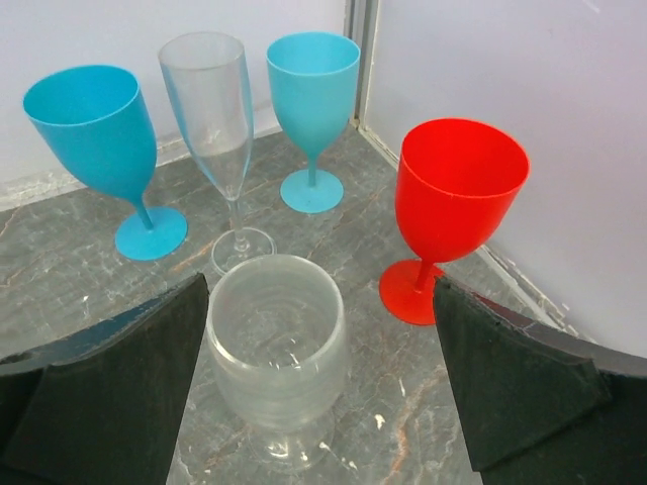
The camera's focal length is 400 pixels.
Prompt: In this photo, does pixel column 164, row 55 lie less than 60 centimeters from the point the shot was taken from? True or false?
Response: True

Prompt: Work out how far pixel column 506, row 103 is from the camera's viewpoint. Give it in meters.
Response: It's about 0.382 meters away.

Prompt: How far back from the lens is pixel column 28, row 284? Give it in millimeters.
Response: Its depth is about 375 millimeters.

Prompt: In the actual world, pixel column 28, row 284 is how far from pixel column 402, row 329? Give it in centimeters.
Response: The distance is about 35.7 centimeters.

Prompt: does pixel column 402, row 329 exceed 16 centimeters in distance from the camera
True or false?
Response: True

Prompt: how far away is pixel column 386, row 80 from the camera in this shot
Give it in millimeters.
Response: I'd estimate 533 millimeters.

